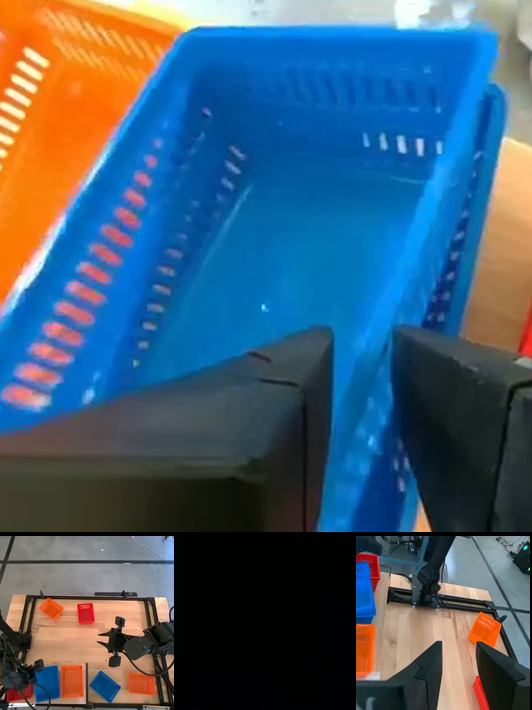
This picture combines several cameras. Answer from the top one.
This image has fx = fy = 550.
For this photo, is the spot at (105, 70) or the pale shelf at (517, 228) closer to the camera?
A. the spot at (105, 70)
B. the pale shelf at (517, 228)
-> B.
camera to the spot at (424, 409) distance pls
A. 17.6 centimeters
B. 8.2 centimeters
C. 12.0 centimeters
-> B.
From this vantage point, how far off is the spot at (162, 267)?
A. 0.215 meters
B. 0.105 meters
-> A.
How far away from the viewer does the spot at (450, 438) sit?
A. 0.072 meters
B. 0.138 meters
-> A.
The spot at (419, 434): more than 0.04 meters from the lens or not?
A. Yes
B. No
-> A.
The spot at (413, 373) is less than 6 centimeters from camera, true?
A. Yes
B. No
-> B.
